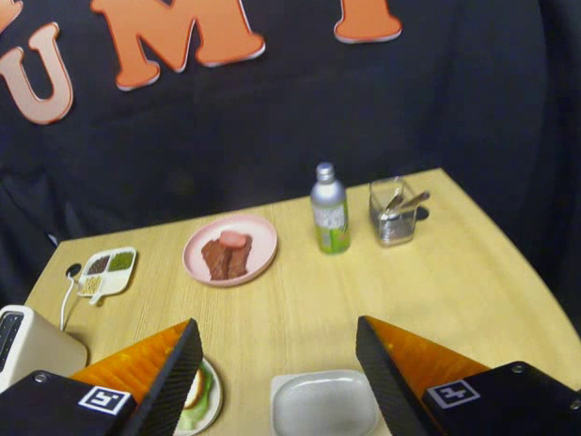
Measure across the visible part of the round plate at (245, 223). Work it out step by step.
Physical span: about 21.0 cm
Edge pixels: (185, 266), (276, 235)
Span in pixels = sqrt((276 - 185)^2 + (266 - 235)^2) = 96 px
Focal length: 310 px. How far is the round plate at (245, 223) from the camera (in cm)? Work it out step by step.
Depth = focal length * physical span / span in pixels = 310 * 21.0 / 96 = 67.8 cm
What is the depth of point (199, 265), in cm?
62.5
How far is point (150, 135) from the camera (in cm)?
75.8
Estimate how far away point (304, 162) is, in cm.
77.9
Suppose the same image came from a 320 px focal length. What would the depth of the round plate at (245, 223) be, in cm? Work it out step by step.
Depth = focal length * physical span / span in pixels = 320 * 21.0 / 96 = 70.0 cm
